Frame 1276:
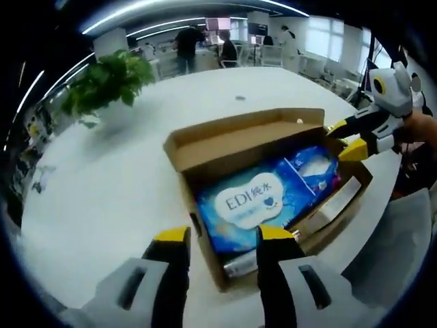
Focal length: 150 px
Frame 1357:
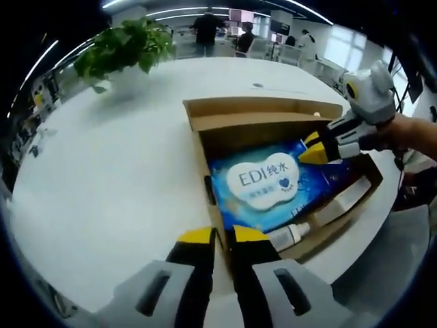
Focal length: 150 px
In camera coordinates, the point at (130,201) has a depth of 7.6 inches.
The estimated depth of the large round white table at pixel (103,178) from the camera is 8.3 inches.
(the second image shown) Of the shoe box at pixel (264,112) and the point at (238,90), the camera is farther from the point at (238,90).
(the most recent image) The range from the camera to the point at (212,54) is 87.4 inches.
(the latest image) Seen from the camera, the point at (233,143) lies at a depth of 7.7 inches.
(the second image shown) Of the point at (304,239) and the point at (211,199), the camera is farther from the point at (304,239).
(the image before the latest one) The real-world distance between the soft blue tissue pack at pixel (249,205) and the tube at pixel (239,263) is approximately 3.4 inches.
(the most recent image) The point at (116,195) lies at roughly 7.7 inches from the camera.
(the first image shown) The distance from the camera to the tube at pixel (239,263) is 6.0 inches.
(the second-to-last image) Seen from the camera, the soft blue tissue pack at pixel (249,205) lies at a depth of 8.0 inches.
